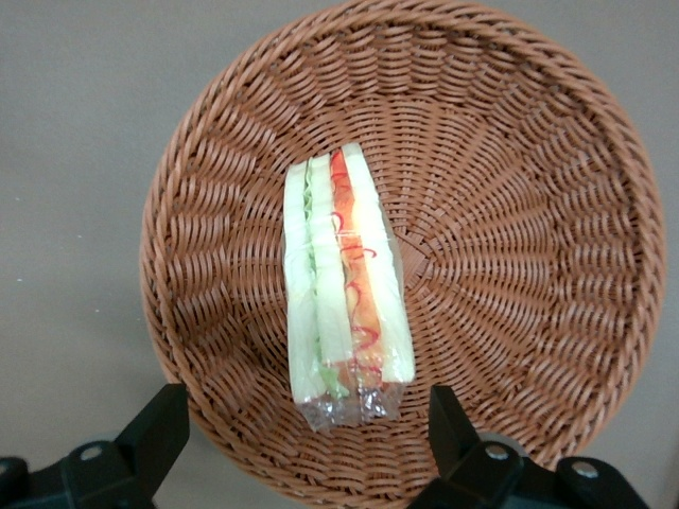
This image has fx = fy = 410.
What's the remaining forward stroke to the sandwich (cm)? A rough figure will do.
2 centimetres

What's the remaining forward stroke to the basket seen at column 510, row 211 (cm)? A rough figure will do.
11 centimetres

Before grasping the sandwich, what lateral and vertical alignment move is needed (cm)? A rough figure will do.
1 centimetre to the right and 4 centimetres up

sideways offset the basket vs gripper
(in cm) A rough figure will do.
12 centimetres to the right

My camera shows the basket; should I move up or down in this frame to point straight at it?
Up

